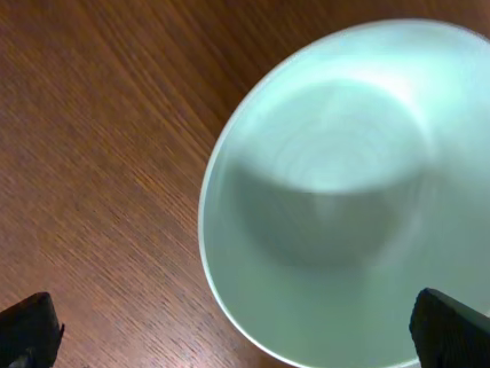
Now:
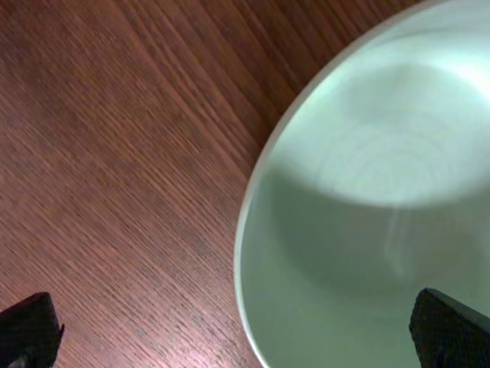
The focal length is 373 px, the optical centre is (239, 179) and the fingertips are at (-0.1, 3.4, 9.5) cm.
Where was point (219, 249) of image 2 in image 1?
[195, 234]
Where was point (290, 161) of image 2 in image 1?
[248, 159]
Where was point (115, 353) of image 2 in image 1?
[110, 328]
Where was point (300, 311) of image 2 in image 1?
[263, 282]
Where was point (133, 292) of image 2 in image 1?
[124, 274]
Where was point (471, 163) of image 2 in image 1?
[396, 156]
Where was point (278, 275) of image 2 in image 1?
[244, 253]
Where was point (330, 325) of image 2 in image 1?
[290, 293]
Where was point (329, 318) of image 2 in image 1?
[289, 287]
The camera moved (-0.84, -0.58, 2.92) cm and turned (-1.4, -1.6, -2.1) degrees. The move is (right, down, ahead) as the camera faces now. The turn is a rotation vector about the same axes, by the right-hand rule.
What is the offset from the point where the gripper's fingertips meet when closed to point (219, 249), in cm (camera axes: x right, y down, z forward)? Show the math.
In image 1: (195, 234)
Lens distortion: small
With the camera's turn undone = (195, 234) rotated by (1.4, 1.6, 2.1) degrees = (204, 223)
Disparity in y = 223 - 249 = -26 px
Pixels from centre = 223 - 179 = 44 px
Depth = (focal length * move down - pixels from centre * move ahead) / disparity = (373 * (-0.58) - 44 * 2.92) / (-26) = (-216.34 - 128.48) / (-26) = -344.82 / (-26) = 13.3 cm
Right of the camera = (x - centre x) * depth / focal length = (219 - 239) * 13.3 / 373 = -0.7 cm
Down from the camera = (y - centre y) * depth / focal length = (249 - 179) * 13.3 / 373 = 2.5 cm
From the fingertips = (right, down, depth) - fingertips = (-0.7, 2.5, 13.3) - (-0.1, 3.4, 9.5) = (-0.6, -0.9, 3.8) cm
Between the fingers? no
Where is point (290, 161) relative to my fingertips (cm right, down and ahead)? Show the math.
In image 1: (248, 159)
Lens distortion: small
With the camera's turn undone = (248, 159) rotated by (1.4, 1.6, 2.1) degrees = (259, 150)
Disparity in x = 259 - 290 = -31 px
Pixels from centre = 259 - 239 = 20 px
Depth = (focal length * move right - pixels from centre * move ahead) / disparity = (373 * (-0.84) - 20 * 2.92) / (-31) = (-313.32 - 58.4) / (-31) = -371.72 / (-31) = 12.0 cm
Right of the camera = (x - centre x) * depth / focal length = (290 - 239) * 12.0 / 373 = 1.6 cm
Down from the camera = (y - centre y) * depth / focal length = (161 - 179) * 12.0 / 373 = -0.6 cm
From the fingertips = (right, down, depth) - fingertips = (1.6, -0.6, 12.0) - (-0.1, 3.4, 9.5) = (1.7, -4.0, 2.5) cm
Between the fingers? no
